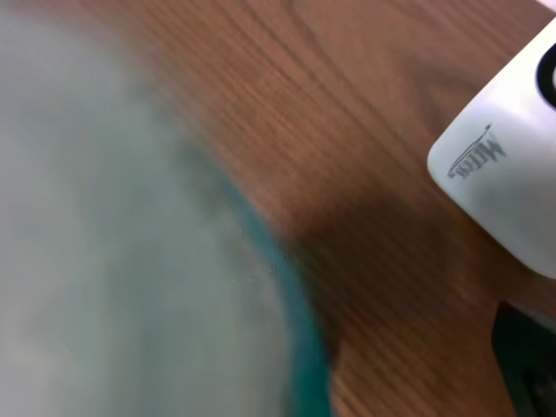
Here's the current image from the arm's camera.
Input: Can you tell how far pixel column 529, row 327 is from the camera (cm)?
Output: It's roughly 7.6cm from the lens.
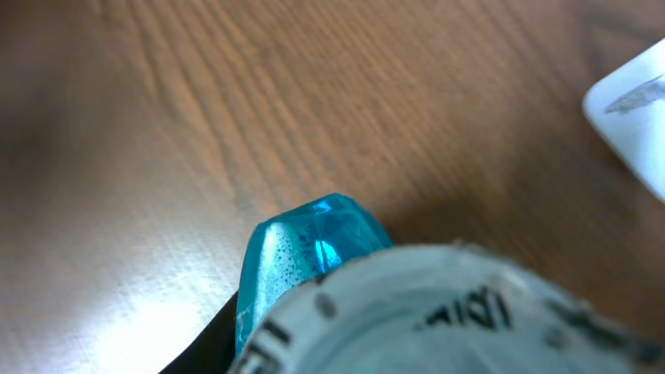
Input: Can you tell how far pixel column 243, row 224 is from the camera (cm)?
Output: It's roughly 19.8cm from the lens.
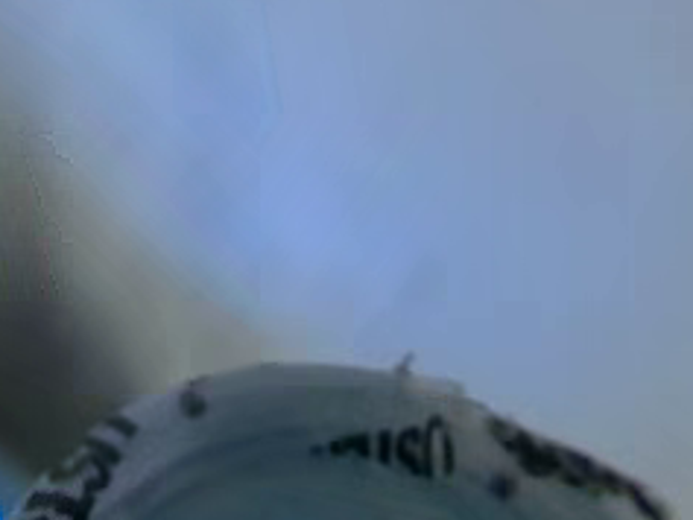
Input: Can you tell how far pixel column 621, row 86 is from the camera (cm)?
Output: It's roughly 18.1cm from the lens.
